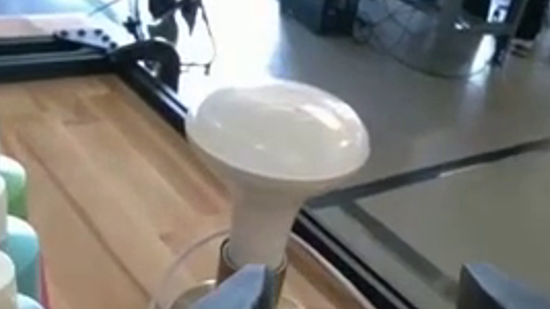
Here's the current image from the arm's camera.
Which is the far one, point <437, 242> or point <316, 75>?

point <316, 75>

Give me the range from the camera to point <468, 184>.

2.52 meters

What's the camera depth reading for point <244, 155>?

0.32 meters

what depth is point <143, 237> at

0.51 meters

